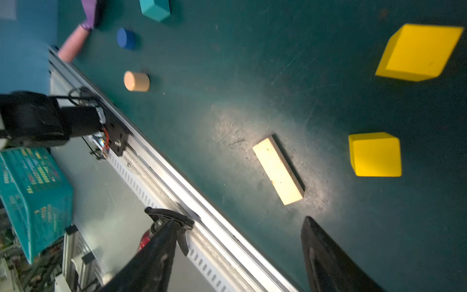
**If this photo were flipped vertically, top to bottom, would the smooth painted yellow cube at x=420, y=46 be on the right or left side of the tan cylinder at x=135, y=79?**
Right.

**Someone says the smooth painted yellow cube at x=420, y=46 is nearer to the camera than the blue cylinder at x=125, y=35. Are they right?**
Yes.

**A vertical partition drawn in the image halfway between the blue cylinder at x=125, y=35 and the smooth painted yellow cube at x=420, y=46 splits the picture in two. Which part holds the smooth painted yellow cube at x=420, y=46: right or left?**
Right.

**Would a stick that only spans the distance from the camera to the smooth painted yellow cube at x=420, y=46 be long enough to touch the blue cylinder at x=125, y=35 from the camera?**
No.

